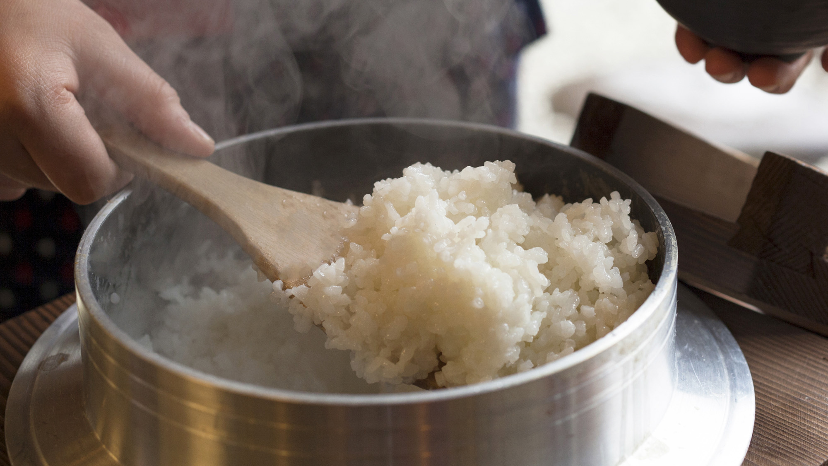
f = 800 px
- point [108, 88] vs the mound of rice at pixel [475, 277] nearer: The mound of rice at pixel [475, 277]
- straight-line distance point [503, 334] to the mound of rice at pixel [475, 277]: 2.2 cm
- range to point [503, 334]: 28.0 cm
- sensor-to-point [646, 250] distance: 31.6 cm
